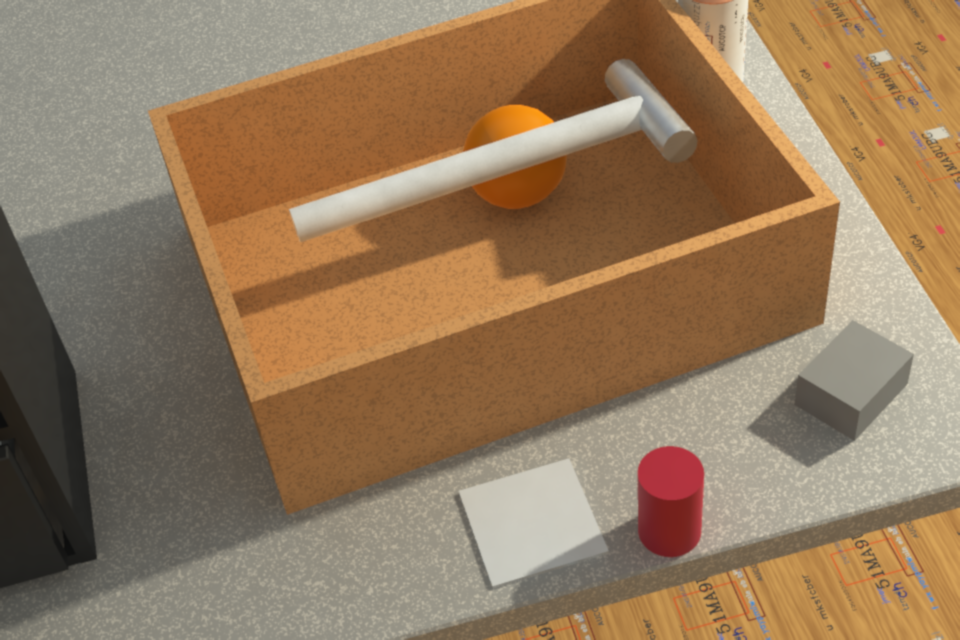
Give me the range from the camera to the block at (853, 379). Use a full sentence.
The distance between the lens and the block at (853, 379) is 97.2 centimeters.
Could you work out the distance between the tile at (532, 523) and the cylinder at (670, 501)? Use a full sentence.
The cylinder at (670, 501) lies at a distance from the tile at (532, 523) of about 10.8 centimeters.
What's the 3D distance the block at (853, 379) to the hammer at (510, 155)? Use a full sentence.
Between the block at (853, 379) and the hammer at (510, 155), the distance is 29.0 centimeters.
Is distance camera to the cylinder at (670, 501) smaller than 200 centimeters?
Yes.
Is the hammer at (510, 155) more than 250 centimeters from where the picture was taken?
No.
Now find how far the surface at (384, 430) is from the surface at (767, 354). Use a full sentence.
The distance from the surface at (767, 354) to the surface at (384, 430) is 28.0 centimeters.
